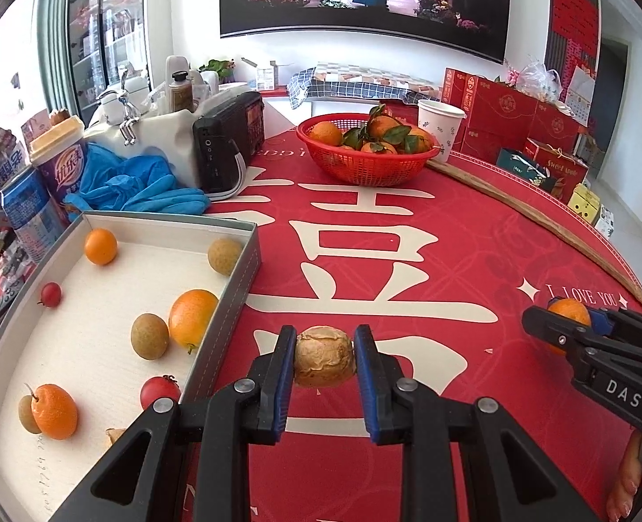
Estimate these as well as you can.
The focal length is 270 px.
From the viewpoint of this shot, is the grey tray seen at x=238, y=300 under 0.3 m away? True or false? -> true
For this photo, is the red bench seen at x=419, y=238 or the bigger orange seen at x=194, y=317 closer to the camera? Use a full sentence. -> Of the red bench seen at x=419, y=238 and the bigger orange seen at x=194, y=317, the camera is closer to the bigger orange.
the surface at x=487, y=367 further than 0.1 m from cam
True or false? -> true
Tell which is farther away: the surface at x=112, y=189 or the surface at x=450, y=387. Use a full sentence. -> In terms of distance to the camera, between the surface at x=112, y=189 and the surface at x=450, y=387 the larger belongs to the surface at x=112, y=189.
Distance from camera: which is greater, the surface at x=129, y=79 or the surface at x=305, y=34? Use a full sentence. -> Of the surface at x=129, y=79 and the surface at x=305, y=34, the more distant from the viewpoint is the surface at x=305, y=34.
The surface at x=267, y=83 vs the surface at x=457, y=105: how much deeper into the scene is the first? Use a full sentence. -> The depth gap between the surface at x=457, y=105 and the farther surface at x=267, y=83 is 0.254 m.
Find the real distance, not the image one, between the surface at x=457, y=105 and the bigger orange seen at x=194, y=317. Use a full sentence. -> The distance of the surface at x=457, y=105 from the bigger orange seen at x=194, y=317 is about 1.564 m.
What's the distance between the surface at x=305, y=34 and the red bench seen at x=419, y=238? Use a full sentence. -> The straight-line distance between the surface at x=305, y=34 and the red bench seen at x=419, y=238 is 1.786 m.
